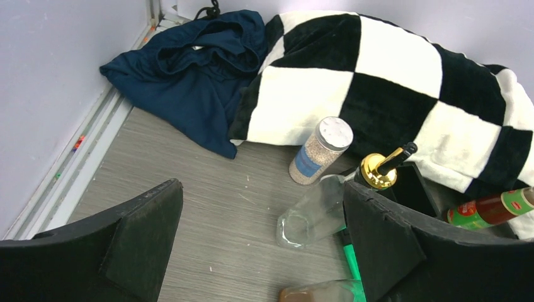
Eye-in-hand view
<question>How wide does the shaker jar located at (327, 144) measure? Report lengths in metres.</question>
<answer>Around 0.054 metres across.</answer>
